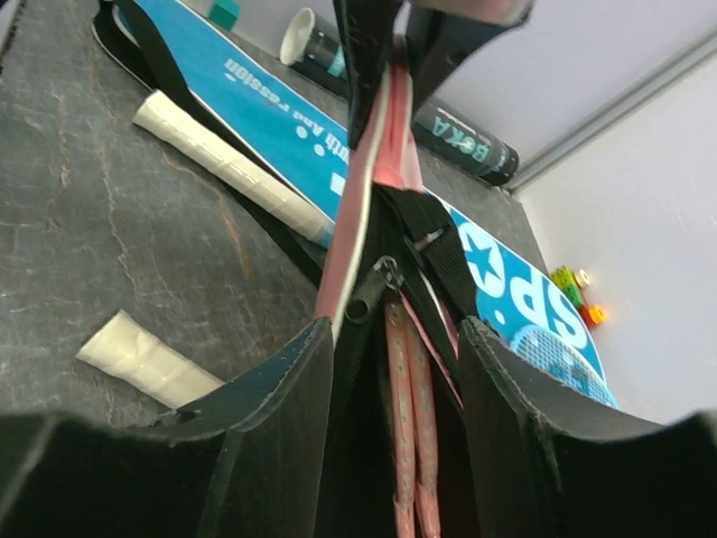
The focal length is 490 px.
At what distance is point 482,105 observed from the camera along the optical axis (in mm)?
739

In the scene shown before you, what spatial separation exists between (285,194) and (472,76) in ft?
1.402

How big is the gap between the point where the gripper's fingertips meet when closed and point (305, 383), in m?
0.054

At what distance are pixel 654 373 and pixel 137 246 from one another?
0.656 m

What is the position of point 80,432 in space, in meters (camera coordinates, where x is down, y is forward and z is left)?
(0.012, 0.037, 0.020)

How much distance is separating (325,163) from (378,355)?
12.72 inches

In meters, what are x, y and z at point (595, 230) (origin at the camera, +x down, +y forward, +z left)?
(-0.063, 0.752, -0.384)

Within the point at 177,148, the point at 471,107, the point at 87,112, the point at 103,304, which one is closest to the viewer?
the point at 103,304

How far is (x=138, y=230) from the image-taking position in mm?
328

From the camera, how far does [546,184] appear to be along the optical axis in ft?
2.771

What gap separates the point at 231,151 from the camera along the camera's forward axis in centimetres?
38.5

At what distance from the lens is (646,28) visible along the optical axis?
0.647 m

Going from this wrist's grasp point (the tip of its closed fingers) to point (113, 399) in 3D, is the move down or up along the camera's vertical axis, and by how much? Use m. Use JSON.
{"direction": "down", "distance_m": 0.052}

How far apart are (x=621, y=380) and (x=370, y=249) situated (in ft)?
2.105

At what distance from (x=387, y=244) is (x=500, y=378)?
0.092m

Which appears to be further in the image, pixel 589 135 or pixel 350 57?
pixel 589 135

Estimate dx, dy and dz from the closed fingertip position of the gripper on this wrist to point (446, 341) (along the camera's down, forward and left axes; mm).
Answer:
(9, 24, -20)

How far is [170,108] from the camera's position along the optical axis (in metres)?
0.364

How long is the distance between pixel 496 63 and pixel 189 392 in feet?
2.019

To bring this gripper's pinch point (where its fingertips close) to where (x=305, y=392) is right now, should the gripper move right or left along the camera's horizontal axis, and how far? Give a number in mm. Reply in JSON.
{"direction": "left", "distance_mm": 22}

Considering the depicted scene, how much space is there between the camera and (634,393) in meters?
0.649

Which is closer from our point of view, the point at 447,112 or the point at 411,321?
the point at 411,321

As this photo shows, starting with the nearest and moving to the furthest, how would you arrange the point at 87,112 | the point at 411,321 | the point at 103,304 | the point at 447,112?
the point at 411,321 → the point at 103,304 → the point at 87,112 → the point at 447,112

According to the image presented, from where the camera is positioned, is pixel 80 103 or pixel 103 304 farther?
pixel 80 103

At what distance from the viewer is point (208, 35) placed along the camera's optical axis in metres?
0.453

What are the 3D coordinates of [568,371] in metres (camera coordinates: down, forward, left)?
(0.128, 0.580, -0.262)

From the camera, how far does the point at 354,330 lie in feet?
0.543
